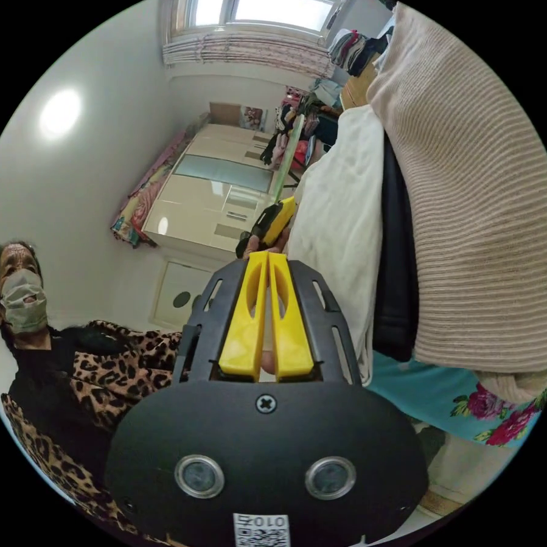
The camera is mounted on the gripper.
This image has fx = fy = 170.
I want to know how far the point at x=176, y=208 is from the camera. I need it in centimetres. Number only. 208.3
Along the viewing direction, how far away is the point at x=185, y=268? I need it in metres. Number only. 2.640
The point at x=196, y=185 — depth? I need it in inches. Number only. 87.2
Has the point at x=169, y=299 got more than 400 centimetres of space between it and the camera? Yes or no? no
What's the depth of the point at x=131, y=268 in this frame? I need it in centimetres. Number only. 232.5
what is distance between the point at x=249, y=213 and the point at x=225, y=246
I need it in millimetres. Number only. 592
